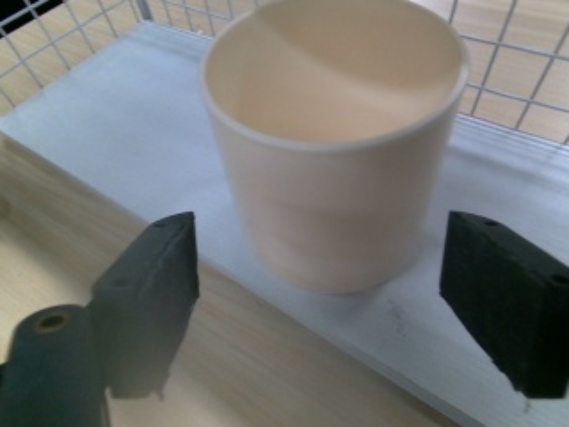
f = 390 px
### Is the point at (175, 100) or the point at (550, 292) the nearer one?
the point at (550, 292)

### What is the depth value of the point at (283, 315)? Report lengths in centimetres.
approx. 18.2 cm

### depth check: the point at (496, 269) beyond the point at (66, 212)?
no

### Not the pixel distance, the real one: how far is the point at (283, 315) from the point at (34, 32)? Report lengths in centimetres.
approx. 38.7 cm

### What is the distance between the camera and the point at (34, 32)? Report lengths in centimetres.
approx. 37.8 cm

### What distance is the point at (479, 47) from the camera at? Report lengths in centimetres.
approx. 28.8 cm

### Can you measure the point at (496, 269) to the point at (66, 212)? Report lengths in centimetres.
approx. 23.6 cm

